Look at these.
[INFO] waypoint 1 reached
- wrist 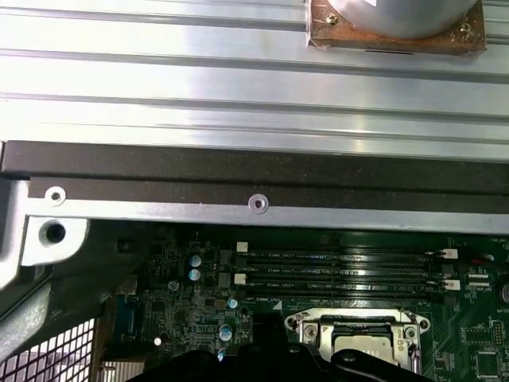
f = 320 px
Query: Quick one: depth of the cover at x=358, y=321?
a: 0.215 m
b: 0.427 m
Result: a
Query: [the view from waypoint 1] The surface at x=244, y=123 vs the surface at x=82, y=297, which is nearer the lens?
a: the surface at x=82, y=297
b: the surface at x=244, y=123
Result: a
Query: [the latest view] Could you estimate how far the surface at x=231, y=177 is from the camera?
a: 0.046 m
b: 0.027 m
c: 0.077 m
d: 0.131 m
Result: c
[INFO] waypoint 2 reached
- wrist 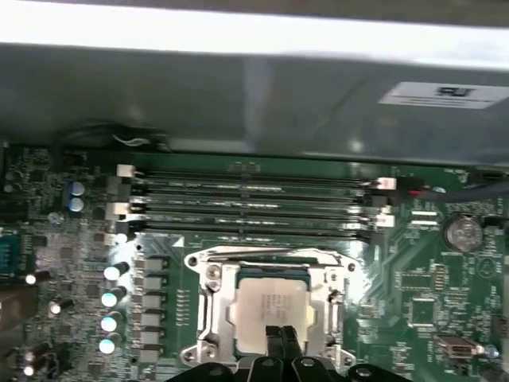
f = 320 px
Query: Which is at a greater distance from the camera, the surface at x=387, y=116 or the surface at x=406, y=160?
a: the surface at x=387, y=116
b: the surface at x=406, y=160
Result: b
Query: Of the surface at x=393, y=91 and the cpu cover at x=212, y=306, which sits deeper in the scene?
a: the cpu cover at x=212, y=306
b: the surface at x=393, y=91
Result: a
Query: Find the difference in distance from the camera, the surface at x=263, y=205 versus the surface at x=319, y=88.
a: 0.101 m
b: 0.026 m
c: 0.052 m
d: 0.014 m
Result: a
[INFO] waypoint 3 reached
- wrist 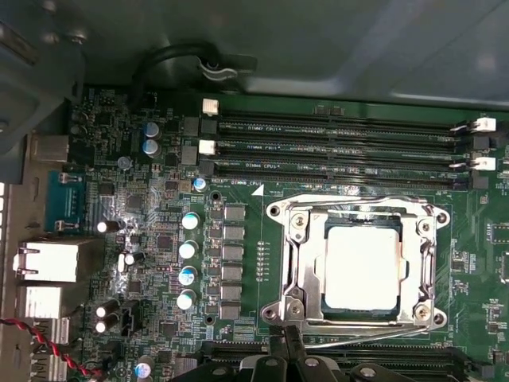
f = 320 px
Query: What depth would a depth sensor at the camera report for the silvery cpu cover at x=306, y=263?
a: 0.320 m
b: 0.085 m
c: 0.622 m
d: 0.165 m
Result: d
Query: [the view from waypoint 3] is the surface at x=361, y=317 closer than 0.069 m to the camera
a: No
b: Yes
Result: a
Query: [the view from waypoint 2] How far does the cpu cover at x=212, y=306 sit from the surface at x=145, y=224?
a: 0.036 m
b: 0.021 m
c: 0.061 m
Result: c
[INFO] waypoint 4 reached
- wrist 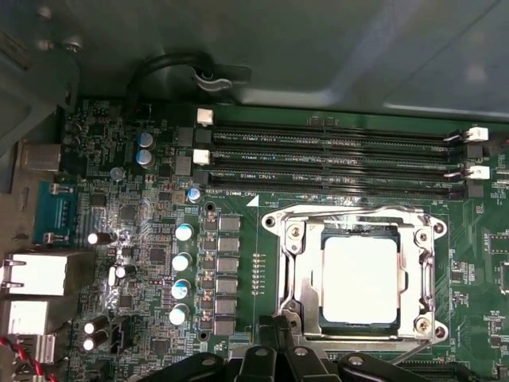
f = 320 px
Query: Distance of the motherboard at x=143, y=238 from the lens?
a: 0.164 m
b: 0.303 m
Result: a
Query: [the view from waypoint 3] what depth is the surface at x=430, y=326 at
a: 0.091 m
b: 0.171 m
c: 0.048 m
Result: b
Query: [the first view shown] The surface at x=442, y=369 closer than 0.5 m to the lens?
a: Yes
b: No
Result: a
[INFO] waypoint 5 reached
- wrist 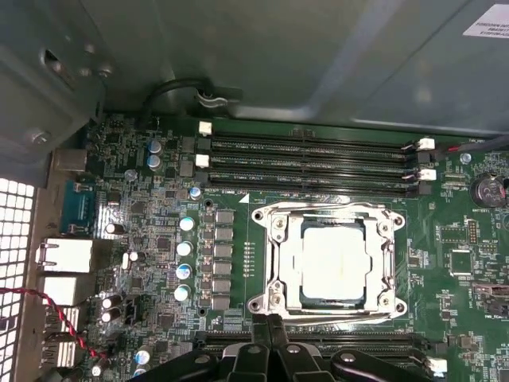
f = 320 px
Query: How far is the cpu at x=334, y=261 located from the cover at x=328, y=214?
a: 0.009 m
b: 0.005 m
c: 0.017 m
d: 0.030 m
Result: d
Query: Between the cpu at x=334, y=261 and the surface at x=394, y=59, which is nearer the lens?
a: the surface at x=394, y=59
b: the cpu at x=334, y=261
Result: a
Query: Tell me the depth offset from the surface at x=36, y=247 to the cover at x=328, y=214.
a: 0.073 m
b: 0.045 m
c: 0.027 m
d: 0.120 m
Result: b
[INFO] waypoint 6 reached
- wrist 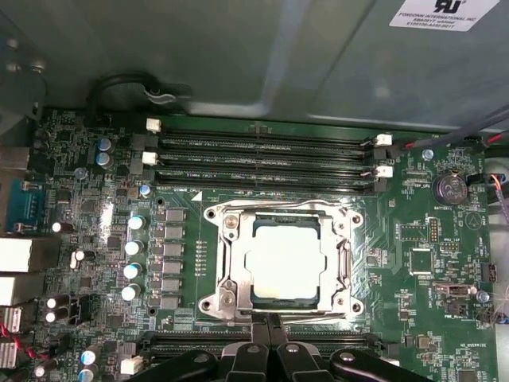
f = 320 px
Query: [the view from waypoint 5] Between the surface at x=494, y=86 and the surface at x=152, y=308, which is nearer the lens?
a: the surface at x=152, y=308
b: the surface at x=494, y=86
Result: b
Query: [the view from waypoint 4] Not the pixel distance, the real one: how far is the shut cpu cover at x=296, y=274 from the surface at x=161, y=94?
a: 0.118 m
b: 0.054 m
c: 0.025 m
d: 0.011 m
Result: a
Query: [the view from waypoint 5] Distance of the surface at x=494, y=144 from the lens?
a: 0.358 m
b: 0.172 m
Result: b
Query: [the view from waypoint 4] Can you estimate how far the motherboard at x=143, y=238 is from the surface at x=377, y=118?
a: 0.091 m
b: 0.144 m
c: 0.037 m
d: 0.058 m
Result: b
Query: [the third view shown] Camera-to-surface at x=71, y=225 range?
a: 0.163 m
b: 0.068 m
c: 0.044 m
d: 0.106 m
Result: a
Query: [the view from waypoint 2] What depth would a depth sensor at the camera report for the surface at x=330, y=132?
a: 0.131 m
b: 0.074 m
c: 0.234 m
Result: a
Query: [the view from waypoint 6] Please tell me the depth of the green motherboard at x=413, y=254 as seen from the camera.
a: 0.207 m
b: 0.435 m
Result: a
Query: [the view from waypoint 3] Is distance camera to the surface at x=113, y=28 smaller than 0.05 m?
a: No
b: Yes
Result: a
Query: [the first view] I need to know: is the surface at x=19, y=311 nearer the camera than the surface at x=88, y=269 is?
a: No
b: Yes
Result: b
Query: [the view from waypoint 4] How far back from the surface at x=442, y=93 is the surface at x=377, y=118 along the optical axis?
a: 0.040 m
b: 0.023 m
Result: b
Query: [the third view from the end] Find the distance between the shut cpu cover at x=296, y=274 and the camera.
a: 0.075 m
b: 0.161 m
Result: b
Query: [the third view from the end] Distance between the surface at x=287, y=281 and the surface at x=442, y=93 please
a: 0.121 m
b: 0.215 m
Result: a
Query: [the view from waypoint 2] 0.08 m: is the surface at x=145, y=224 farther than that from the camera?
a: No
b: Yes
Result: b
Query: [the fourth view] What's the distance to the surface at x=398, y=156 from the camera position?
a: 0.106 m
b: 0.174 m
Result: b
